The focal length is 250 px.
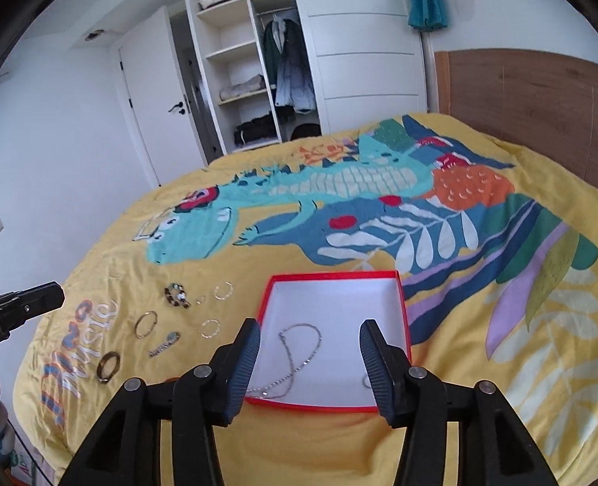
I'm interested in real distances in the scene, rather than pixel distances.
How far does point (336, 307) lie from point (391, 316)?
86 millimetres

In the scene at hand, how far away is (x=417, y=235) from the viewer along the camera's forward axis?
447 mm

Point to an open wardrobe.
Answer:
(260, 70)

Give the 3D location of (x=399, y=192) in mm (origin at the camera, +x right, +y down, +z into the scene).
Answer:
(260, -135, 596)

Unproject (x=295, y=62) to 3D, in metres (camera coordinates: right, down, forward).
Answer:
(-0.036, -1.148, 1.247)

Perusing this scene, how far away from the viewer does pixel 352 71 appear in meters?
1.221

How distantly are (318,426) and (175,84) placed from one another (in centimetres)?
215.4

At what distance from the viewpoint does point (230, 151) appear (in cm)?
160.0

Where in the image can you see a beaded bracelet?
(177,297)

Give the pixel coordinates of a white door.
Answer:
(161,94)

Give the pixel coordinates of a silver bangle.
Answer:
[145,323]

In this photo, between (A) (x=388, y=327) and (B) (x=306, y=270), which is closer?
(A) (x=388, y=327)

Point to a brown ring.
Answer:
(108, 366)

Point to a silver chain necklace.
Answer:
[299, 356]

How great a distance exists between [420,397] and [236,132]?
6.258 feet

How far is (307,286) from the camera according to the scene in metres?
0.395

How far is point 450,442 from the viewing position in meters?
0.165

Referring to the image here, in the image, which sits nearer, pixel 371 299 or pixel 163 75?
pixel 371 299

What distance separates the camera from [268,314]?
36.8 centimetres

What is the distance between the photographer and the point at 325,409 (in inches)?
8.91

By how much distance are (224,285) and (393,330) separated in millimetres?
325

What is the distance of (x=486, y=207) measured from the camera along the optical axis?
40.5 cm

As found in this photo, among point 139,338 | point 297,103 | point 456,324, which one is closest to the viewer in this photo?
point 456,324
